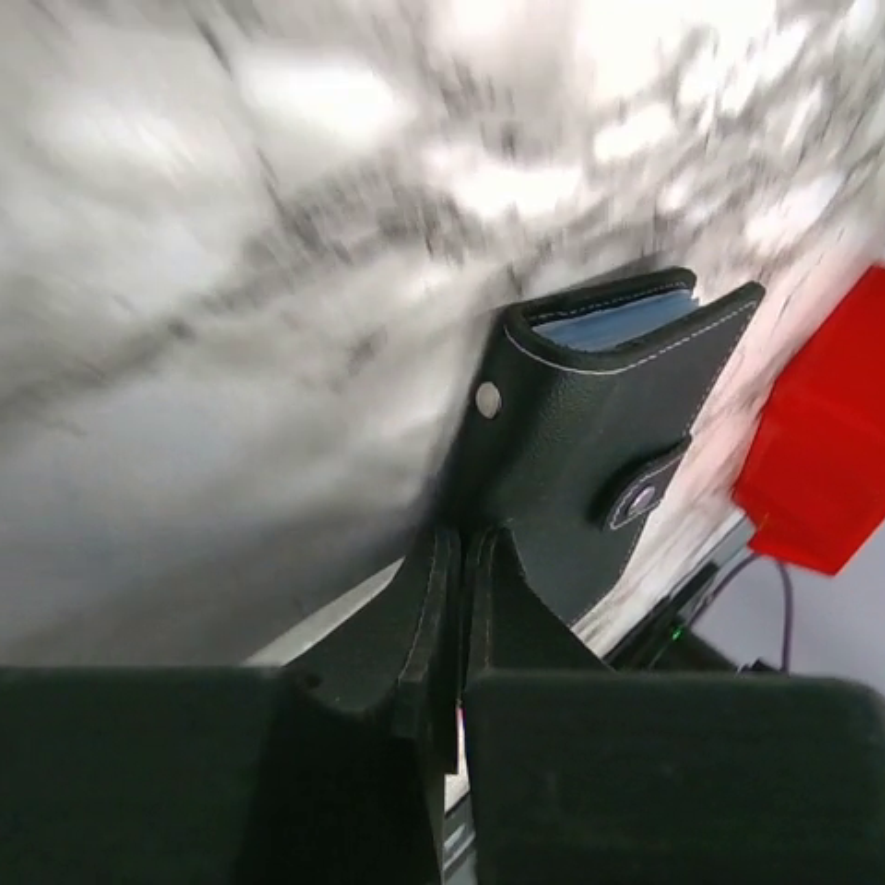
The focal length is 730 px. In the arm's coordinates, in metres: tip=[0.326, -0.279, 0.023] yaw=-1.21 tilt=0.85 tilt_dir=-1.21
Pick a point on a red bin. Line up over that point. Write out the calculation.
Red bin: pixel (874, 395)
Spot straight below the gripper: (437, 518)
Gap right in the picture ≈ 0.248 m
Gap up in the picture ≈ -0.125 m (as if seen from straight overhead; perspective puts the point's pixel above the landing spot)
Picture right, in the arm's axes = (cos(yaw), sin(yaw)) = (cos(-1.21), sin(-1.21)) = (0.353, -0.936)
Picture up, in the arm's axes = (-sin(yaw), cos(yaw)) = (0.936, 0.353)
Move = gap right · picture right + gap up · picture up = 0.248 · (0.353, -0.936) + (-0.125) · (0.936, 0.353) = (-0.029, -0.276) m
Target = tip + move = (0.326, -0.279) + (-0.029, -0.276) = (0.297, -0.555) m
Length of the move = √((-0.029)² + (-0.276)²) = 0.278 m
Already lined up (within 0.02 m)? 0.278 ≥ 0.02, so no
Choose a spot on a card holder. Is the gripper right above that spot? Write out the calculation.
Card holder: pixel (572, 443)
Spot straight below the gripper: (437, 518)
Gap right in the picture ≈ 0.018 m
Gap up in the picture ≈ 0.024 m
Picture right, in the arm's axes = (cos(yaw), sin(yaw)) = (cos(-1.21), sin(-1.21)) = (0.353, -0.936)
Picture up, in the arm's axes = (-sin(yaw), cos(yaw)) = (0.936, 0.353)
Move = gap right · picture right + gap up · picture up = 0.018 · (0.353, -0.936) + 0.024 · (0.936, 0.353) = (0.029, -0.008) m
Target = tip + move = (0.326, -0.279) + (0.029, -0.008) = (0.355, -0.287) m
Length of the move = √(0.029² + (-0.008)²) = 0.030 m
Lined up (within 0.02 m)? 0.030 ≥ 0.02, so no
